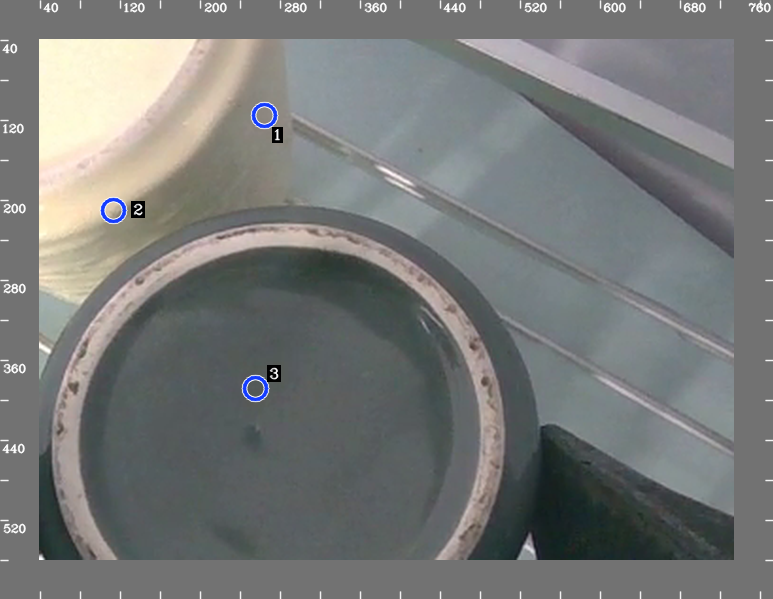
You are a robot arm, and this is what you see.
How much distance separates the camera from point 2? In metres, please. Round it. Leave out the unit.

0.15

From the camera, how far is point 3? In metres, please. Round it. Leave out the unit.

0.13

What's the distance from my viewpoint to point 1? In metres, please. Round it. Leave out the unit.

0.17

